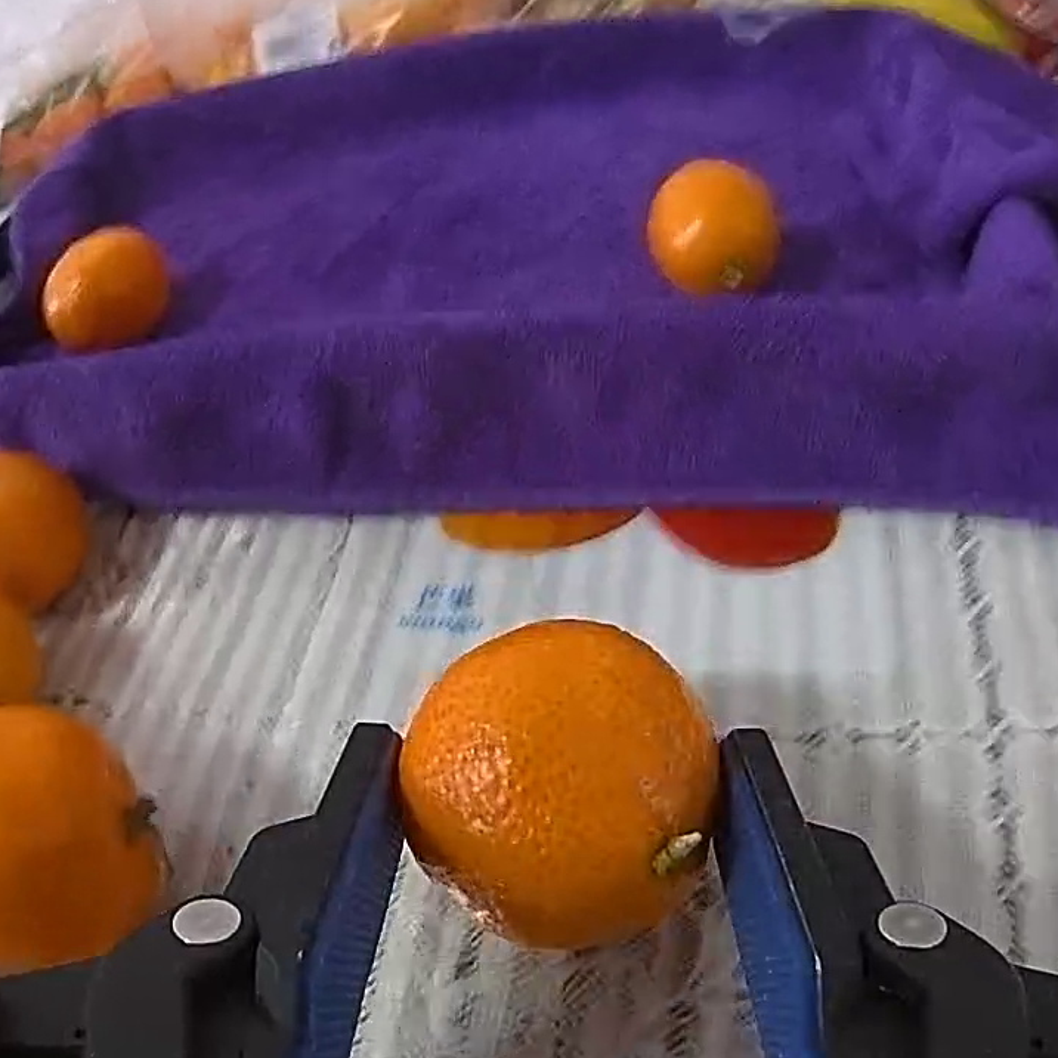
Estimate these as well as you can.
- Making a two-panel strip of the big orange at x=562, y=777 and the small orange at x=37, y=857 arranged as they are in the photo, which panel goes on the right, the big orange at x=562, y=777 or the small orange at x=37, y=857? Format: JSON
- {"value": "the big orange"}
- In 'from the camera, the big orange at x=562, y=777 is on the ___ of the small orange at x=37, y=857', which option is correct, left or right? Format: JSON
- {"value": "right"}
